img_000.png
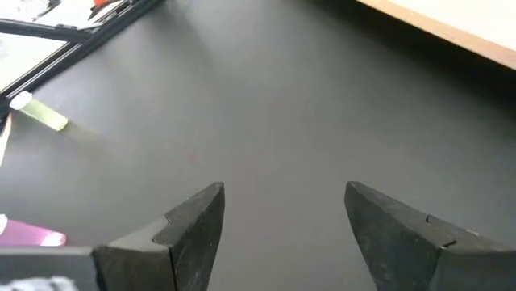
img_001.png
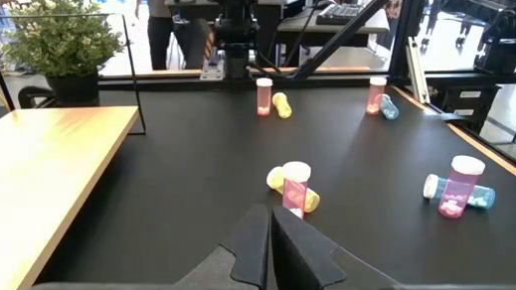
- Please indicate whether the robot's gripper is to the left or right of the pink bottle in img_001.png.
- Left
